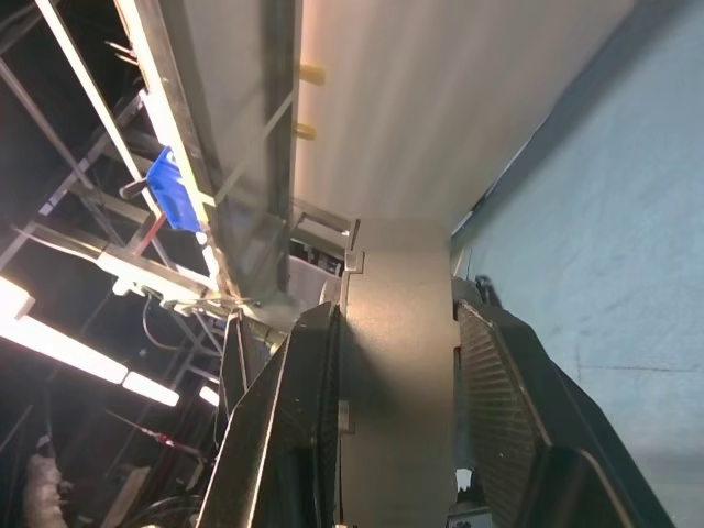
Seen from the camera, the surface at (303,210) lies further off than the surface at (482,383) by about 100.4 centimeters.
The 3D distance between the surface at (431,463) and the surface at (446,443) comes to 0.5 centimeters.
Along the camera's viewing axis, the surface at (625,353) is 26.2 centimeters out.
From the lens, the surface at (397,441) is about 8.8 centimeters away.
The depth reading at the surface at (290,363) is 7.3 centimeters.
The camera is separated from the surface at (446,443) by 8.7 centimeters.
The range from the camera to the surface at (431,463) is 8.7 centimeters.
